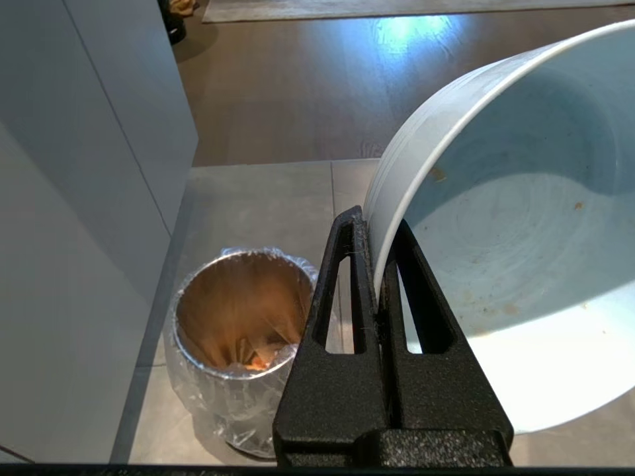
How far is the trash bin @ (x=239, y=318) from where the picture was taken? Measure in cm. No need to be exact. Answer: I'd say 70 cm.
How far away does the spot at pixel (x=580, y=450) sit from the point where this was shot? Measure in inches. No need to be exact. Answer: Maybe 27 in.
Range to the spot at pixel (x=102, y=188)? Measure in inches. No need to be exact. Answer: Depth: 25 in.
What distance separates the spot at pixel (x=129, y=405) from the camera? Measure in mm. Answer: About 779 mm from the camera.
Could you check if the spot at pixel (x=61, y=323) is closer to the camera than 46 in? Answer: yes
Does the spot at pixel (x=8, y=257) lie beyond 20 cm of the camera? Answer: yes
